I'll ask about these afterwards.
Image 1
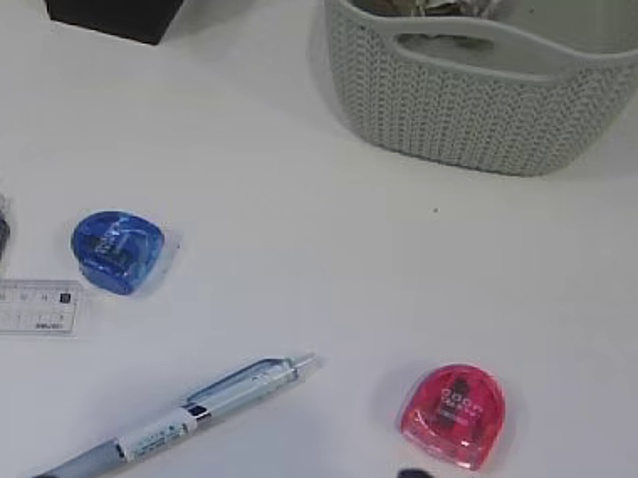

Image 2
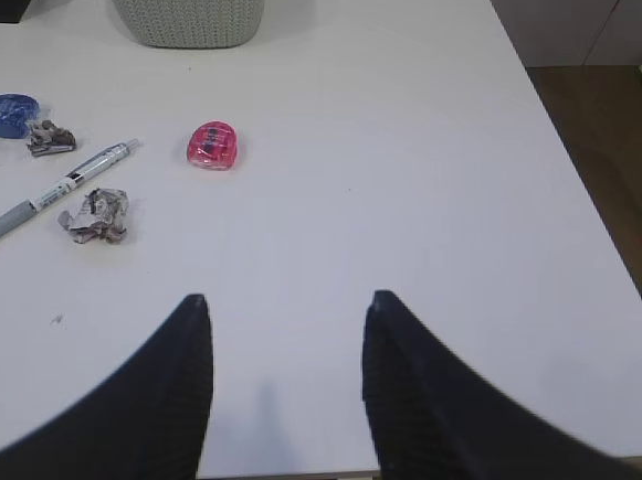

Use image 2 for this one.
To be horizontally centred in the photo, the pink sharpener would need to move right.
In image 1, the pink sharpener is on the right.
